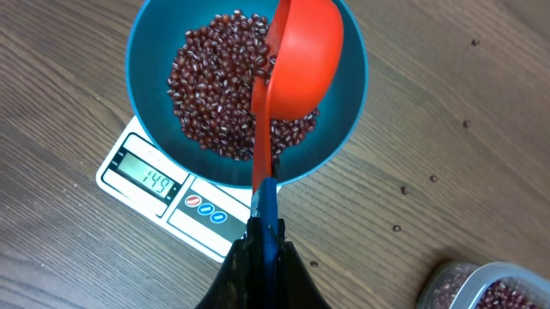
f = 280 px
<question>how much farther is the spot at pixel (345, 294) compared to the spot at pixel (175, 88)
Use millimeters. Return JSON.</question>
<answer>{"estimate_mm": 67}</answer>
<question>What depth would a depth sensor at the camera report for the spot at pixel (528, 209) (millimeters)? Return JSON.</question>
<answer>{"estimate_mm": 326}</answer>
<question>does the camera sit more than 100 millimeters from the spot at pixel (144, 183)
Return JSON.</question>
<answer>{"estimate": true}</answer>
<question>The spot at pixel (122, 69) closer than 600 millimeters to the lens? Return JSON.</question>
<answer>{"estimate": true}</answer>
